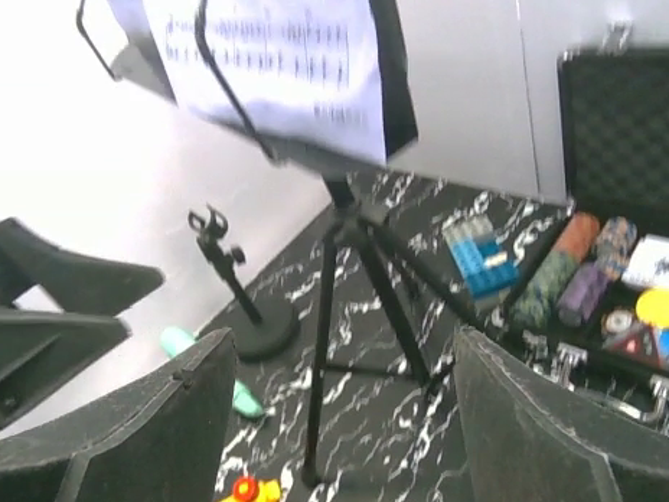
Input: Is distance camera to the spot at pixel (512, 387) smaller than 15 centimeters? Return a boolean.
Output: True
Input: At what distance from the camera does the spot at pixel (110, 175) appear, in centimeters? Digits only.
Output: 80.8
Input: How far back from the lens is the spot at pixel (498, 410), in centimeters? Digits only.
Output: 10.5
